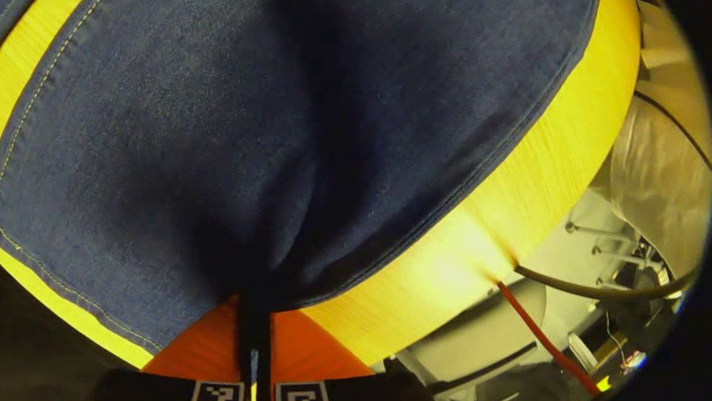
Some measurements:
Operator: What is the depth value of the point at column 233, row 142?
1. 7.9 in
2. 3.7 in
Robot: 2
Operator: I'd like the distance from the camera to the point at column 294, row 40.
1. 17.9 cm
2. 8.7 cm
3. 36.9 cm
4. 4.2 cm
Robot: 2
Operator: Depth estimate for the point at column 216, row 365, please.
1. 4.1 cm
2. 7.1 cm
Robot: 2
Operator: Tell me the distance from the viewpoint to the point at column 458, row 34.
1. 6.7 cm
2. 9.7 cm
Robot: 2
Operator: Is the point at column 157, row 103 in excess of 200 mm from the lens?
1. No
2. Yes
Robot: 1
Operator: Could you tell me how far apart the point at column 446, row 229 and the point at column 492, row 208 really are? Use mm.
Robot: 27 mm
